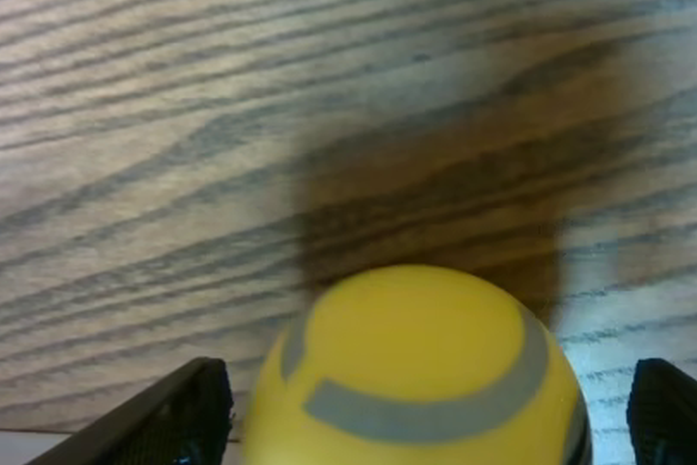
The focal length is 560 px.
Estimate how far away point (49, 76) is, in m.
0.127
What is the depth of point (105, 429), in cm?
6.8
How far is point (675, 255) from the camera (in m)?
0.109
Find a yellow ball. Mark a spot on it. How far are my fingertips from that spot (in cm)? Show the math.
Where the fingertips would meet: at (418, 390), depth ≈ 9.5 cm
Yellow ball: at (415, 402), depth ≈ 7.6 cm
Ahead = object depth - fingertip depth = 7.6 - 9.5 = -1.9 cm
Right of the fingertips ≈ 0.0 cm
Down from the fingertips ≈ -0.5 cm
Straight-line distance = √(ahead² + right² + down²) = √((-1.9)² + 0.0² + (-0.5)²) = 2.0 cm
